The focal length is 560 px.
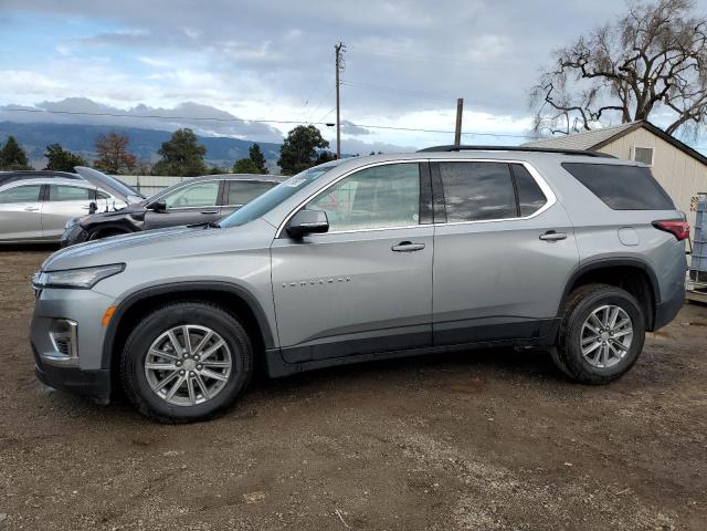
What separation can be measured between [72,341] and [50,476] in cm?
75

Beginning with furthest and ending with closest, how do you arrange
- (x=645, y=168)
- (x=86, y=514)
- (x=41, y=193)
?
(x=41, y=193)
(x=645, y=168)
(x=86, y=514)

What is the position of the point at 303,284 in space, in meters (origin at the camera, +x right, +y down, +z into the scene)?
(-0.32, 0.12, 3.63)

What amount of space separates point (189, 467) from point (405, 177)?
92.6 inches

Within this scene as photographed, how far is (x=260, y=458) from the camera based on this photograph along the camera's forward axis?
317cm

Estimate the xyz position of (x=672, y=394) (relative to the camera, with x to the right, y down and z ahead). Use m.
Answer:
(2.47, 1.00, 4.37)

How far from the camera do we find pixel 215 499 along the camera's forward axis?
2766mm

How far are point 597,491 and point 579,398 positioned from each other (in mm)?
1383

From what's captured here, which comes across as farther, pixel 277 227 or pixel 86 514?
pixel 277 227

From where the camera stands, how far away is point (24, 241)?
11.6m

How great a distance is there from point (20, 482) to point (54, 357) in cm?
75

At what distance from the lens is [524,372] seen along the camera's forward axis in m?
4.76

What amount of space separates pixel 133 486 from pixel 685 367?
4673 mm

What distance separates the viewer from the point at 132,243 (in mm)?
3635

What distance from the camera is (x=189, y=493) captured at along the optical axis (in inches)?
111

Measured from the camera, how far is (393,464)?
3123mm

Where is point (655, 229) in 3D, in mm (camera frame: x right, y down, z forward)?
(2390, -284, 4457)

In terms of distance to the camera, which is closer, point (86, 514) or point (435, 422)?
point (86, 514)

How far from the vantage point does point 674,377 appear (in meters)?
4.79

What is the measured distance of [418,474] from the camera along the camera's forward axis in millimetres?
3021

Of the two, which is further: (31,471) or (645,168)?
(645,168)

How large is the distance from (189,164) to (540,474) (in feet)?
244

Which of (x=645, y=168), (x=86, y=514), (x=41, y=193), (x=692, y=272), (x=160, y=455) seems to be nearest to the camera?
(x=86, y=514)
